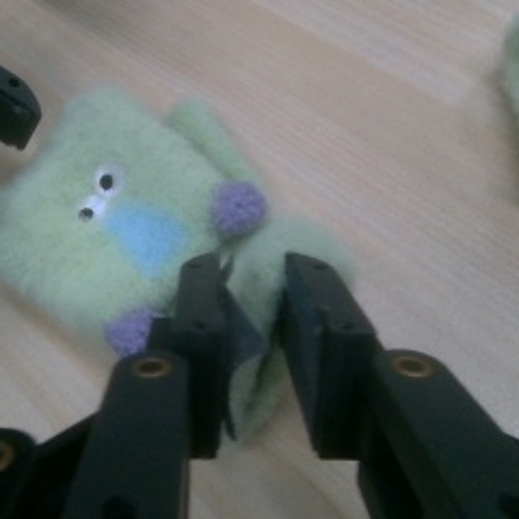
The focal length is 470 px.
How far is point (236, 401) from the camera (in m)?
0.100
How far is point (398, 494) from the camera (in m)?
0.063
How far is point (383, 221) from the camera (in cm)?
13.8
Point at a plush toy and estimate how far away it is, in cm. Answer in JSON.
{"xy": [135, 197], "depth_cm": 11.7}
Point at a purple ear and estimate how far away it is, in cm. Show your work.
Location: (238, 202)
Edges: (238, 182), (238, 234)
Size in the image = 234 − 182 = 52 px
True size ≈ 1.2 cm
Distance from the camera = focal length × true size ÷ size in the image = 470 × 1.2 ÷ 52 = 10.8 cm
